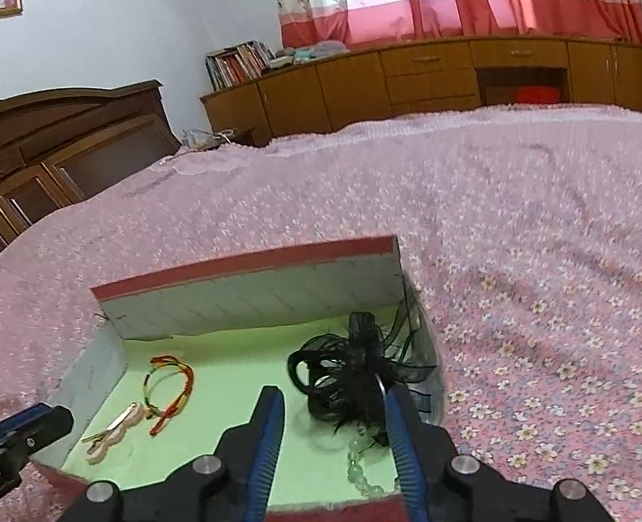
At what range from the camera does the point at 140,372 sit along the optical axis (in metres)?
0.301

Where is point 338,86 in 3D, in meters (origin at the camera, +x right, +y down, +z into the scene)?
(0.094, -1.013, 1.967)

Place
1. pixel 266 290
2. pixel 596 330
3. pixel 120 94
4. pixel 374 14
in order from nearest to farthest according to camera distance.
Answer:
1. pixel 596 330
2. pixel 266 290
3. pixel 120 94
4. pixel 374 14

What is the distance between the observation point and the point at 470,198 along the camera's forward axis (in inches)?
14.43

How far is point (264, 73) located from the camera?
2187mm

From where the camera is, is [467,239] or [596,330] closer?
[596,330]

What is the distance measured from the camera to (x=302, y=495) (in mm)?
168

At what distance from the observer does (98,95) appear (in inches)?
50.66

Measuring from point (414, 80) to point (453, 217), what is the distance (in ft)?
6.038

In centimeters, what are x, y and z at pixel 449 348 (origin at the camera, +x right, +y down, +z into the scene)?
(8.9, 5.9, 23.8)

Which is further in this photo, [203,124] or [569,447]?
[203,124]

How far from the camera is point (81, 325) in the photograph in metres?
0.403

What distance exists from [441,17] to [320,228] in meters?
2.251

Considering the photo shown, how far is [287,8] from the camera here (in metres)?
2.067

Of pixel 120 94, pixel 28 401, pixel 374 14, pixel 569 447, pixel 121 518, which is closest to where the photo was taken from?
pixel 121 518

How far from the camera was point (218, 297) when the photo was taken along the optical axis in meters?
0.274

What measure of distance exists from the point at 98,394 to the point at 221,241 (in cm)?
24.6

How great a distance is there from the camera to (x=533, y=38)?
5.071 ft

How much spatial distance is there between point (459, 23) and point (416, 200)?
2153mm

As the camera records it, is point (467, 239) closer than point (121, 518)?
No

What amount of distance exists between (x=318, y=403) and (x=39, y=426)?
17.4 centimetres

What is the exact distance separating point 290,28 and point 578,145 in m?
2.304

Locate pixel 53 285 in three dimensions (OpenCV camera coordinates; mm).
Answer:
(-474, 27, 525)
